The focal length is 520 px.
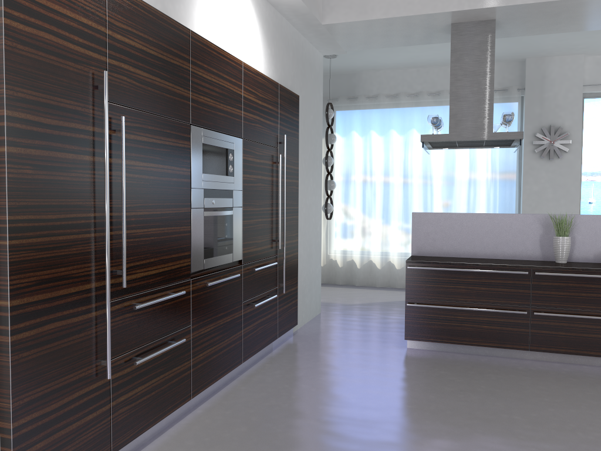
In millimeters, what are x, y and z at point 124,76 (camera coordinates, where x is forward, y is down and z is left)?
(2698, -771, 914)

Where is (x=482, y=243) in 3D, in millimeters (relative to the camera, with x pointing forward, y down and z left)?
(5165, 178, -1802)

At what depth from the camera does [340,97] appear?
27.9ft

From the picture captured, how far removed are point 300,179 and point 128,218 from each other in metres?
3.09

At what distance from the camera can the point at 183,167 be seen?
3.27 meters

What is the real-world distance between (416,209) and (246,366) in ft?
15.4

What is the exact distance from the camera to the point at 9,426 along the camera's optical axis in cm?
208

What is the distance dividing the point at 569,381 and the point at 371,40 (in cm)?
393

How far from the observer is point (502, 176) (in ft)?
25.7

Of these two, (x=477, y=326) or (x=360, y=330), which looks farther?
(x=360, y=330)

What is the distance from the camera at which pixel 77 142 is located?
2390 millimetres

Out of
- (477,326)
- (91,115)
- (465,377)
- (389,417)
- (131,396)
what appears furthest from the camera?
(477,326)

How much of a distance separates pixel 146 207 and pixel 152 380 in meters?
1.00

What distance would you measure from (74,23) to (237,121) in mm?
1741

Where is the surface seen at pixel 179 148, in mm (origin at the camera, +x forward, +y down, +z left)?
(3220, -477, 750)

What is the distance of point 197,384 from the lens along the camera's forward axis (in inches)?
138

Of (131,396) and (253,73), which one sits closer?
(131,396)

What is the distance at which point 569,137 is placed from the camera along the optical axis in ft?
24.4

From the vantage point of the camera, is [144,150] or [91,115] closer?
[91,115]

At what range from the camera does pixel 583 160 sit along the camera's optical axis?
25.1ft

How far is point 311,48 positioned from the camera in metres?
5.96

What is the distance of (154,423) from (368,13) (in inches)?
164

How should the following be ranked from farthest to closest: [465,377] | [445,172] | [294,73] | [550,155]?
[445,172]
[550,155]
[294,73]
[465,377]
